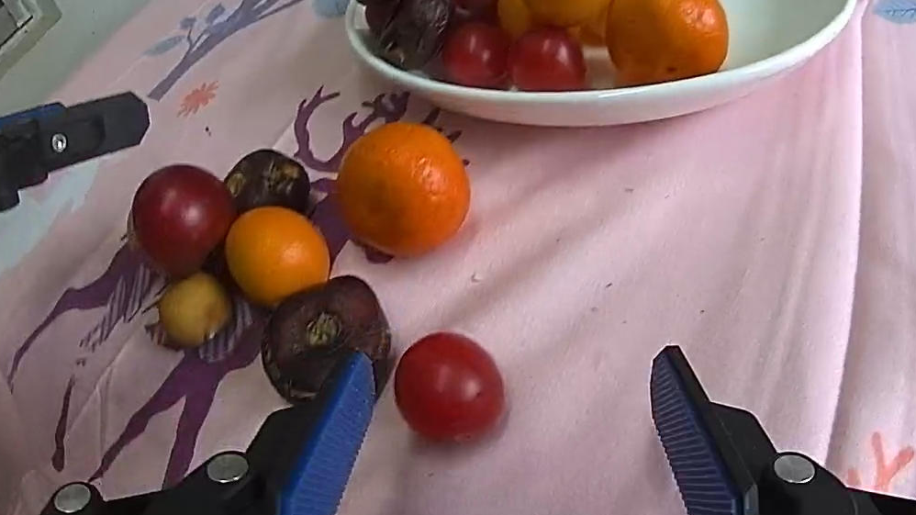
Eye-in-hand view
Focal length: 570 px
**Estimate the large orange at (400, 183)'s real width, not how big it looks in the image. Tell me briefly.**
roughly 4 centimeters

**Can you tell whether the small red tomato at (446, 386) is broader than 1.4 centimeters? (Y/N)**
Y

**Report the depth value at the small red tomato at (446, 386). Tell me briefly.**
The small red tomato at (446, 386) sits about 14 centimeters away.

